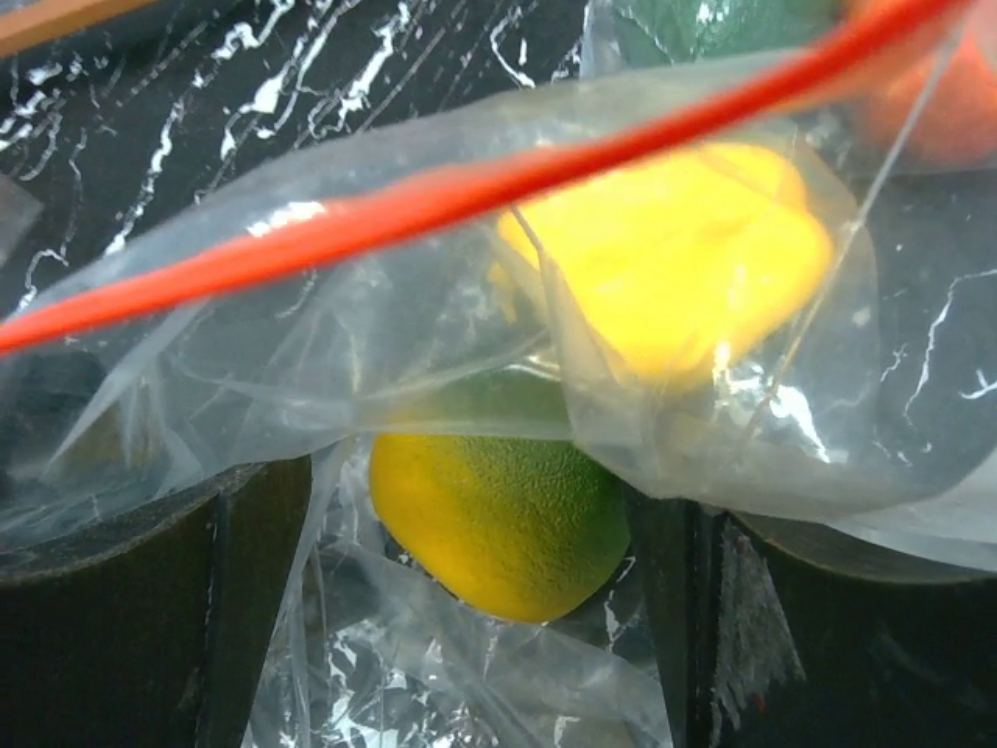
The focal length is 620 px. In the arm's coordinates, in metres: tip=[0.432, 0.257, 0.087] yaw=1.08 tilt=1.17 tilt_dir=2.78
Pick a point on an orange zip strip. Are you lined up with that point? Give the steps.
Orange zip strip: at (880, 42)
Going straight down, the gripper lands at: (468, 449)
Offset right in the image ≈ 0.113 m
Offset up in the image ≈ 0.110 m
Image right, in the arm's axes = (cos(yaw), sin(yaw)) = (cos(1.08), sin(1.08)) = (0.471, 0.882)
Image up, in the arm's axes = (-sin(yaw), cos(yaw)) = (-0.882, 0.471)
Move = offset right · image right + offset up · image up = 0.113 · (0.471, 0.882) + 0.110 · (-0.882, 0.471) = (-0.044, 0.151) m
Goal = tip + move = (0.432, 0.257) + (-0.044, 0.151) = (0.388, 0.408) m
Distance to move = √((-0.044)² + 0.151²) = 0.157 m
Lined up (within 0.02 m)? 0.157 ≥ 0.02, so no
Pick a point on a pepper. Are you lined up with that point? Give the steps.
Pepper: at (687, 253)
Going straight down, the gripper lands at: (468, 449)
Offset right in the image ≈ 0.057 m
Offset up in the image ≈ 0.055 m
Image right, in the arm's axes = (cos(yaw), sin(yaw)) = (cos(1.08), sin(1.08)) = (0.471, 0.882)
Image up, in the arm's axes = (-sin(yaw), cos(yaw)) = (-0.882, 0.471)
Move = offset right · image right + offset up · image up = 0.057 · (0.471, 0.882) + 0.055 · (-0.882, 0.471) = (-0.022, 0.076) m
Goal = tip + move = (0.432, 0.257) + (-0.022, 0.076) = (0.410, 0.333) m
Distance to move = √((-0.022)² + 0.076²) = 0.079 m
Lined up (within 0.02 m)? 0.079 ≥ 0.02, so no
